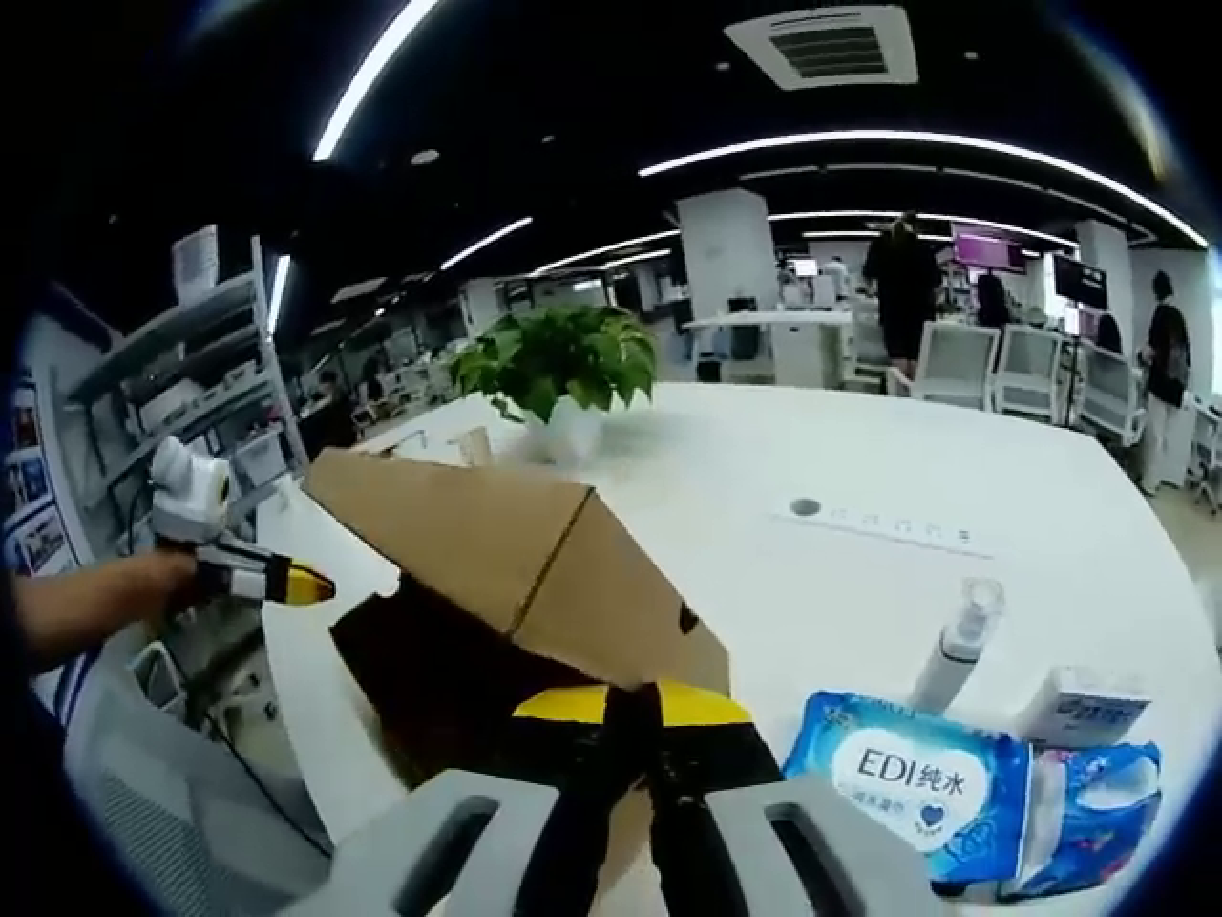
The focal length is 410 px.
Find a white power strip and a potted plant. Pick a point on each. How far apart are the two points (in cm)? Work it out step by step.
White power strip: pixel (804, 511), depth ≈ 47.2 cm
Potted plant: pixel (554, 367), depth ≈ 63.1 cm
Difference across the image ≈ 40.8 cm
Depth difference = 63.1 - 47.2 = 15.9 cm
Total distance = sqrt(difference across the image^2 + depth difference^2) = sqrt(40.8^2 + 15.9^2) = 43.8 cm
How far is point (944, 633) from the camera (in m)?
0.18
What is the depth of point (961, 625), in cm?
16.1
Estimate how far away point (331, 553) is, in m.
0.58
